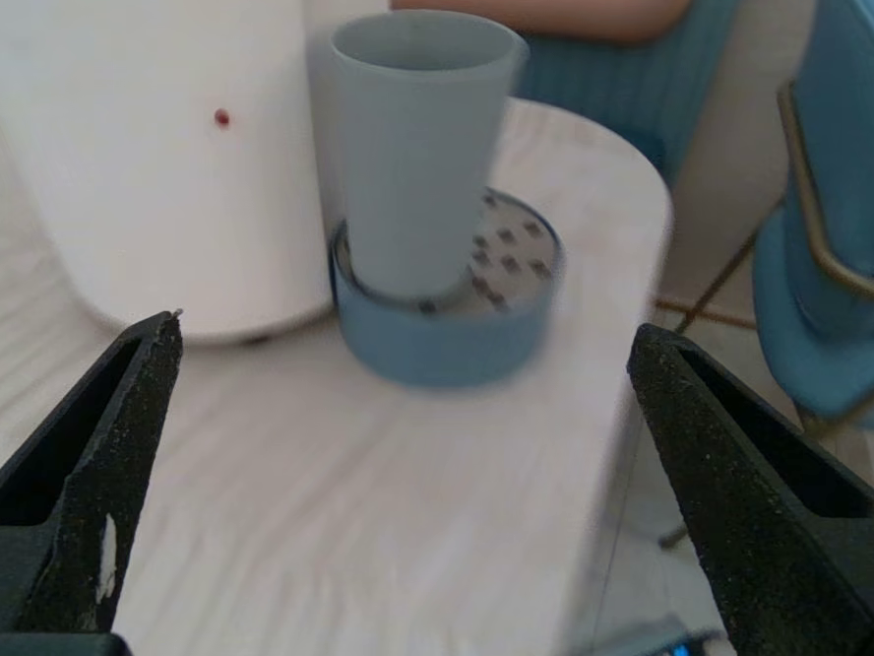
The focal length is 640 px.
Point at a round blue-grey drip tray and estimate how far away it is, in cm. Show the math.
Location: (453, 340)
Opposite edges: (341, 319), (562, 269)
Size in pixels = sqrt((562 - 341)^2 + (319 - 269)^2) = 227 px
Physical size: about 11.9 cm
Depth = focal length * physical size / size in pixels = 640 * 11.9 / 227 = 33.6 cm
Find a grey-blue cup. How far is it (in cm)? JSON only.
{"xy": [401, 116], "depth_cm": 25.4}
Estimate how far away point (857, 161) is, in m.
0.666
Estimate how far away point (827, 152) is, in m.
0.762
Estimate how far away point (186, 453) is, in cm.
32.2
